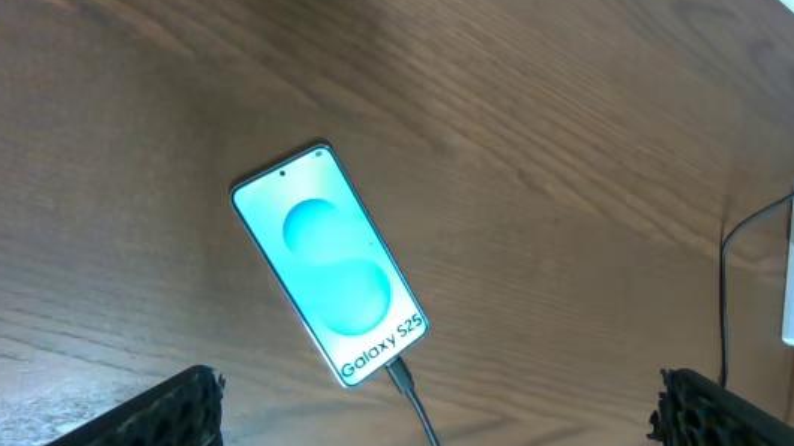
Question: How far forward, along the gripper's axis, is the phone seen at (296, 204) from the tips of the jaws, in cm?
Answer: 20.2

Question: Does aligning the hand with the phone involve moving right? (Y/N)
Answer: N

